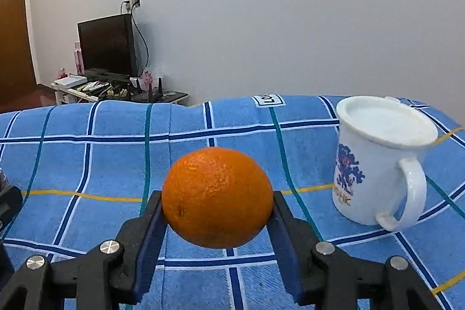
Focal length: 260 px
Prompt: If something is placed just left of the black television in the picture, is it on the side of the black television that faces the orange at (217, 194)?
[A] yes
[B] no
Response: B

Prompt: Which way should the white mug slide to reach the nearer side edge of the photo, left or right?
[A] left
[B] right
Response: B

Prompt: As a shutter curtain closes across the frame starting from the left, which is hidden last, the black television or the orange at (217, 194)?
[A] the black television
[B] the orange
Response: B

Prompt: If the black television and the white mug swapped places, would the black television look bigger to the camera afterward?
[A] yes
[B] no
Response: A

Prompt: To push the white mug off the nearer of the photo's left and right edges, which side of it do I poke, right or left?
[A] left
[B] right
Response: A

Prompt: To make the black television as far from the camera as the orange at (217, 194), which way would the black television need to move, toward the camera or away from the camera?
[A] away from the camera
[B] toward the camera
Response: B

